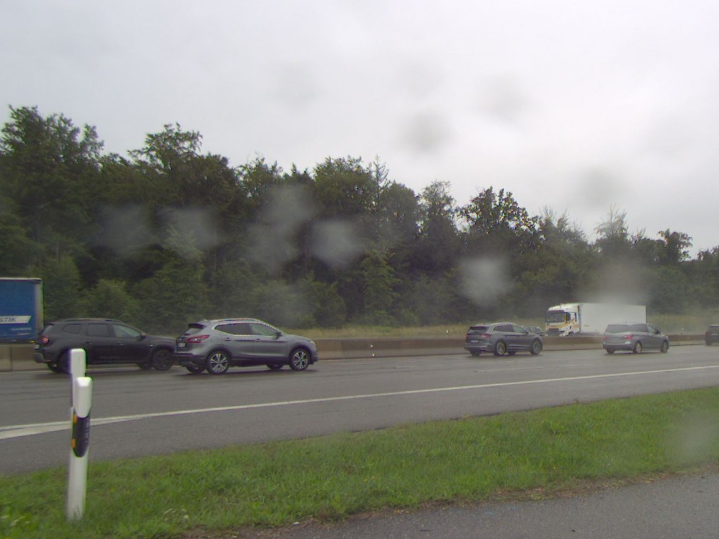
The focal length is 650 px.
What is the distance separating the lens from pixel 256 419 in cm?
809

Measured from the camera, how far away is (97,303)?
67613mm

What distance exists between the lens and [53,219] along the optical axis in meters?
83.1

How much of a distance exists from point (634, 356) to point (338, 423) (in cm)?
372

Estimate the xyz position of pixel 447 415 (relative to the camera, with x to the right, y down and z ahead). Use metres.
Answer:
(1.09, 1.73, 7.79)

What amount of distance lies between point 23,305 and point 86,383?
35588 mm

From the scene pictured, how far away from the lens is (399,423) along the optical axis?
24.6 ft

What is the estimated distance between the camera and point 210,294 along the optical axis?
255ft

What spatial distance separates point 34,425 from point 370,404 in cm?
411

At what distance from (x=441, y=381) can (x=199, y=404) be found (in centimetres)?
509

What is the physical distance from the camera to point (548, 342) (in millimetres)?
38554

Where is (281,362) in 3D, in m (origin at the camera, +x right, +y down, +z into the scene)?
(-2.33, 2.76, 19.99)

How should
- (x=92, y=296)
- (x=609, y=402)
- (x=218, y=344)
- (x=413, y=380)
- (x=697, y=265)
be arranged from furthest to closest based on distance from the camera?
(x=92, y=296)
(x=218, y=344)
(x=413, y=380)
(x=609, y=402)
(x=697, y=265)

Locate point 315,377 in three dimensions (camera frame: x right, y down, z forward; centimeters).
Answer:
(-98, 239, 1489)

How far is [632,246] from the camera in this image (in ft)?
15.3

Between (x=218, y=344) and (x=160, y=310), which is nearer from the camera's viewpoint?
(x=218, y=344)

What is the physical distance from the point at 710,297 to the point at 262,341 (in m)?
16.4

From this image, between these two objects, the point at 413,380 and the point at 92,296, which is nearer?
the point at 413,380

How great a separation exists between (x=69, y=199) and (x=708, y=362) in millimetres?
86785

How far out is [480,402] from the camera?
28.1 feet

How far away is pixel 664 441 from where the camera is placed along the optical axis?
7003mm

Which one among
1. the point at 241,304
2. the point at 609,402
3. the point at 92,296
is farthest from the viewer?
the point at 241,304

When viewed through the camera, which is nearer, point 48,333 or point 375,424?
point 375,424
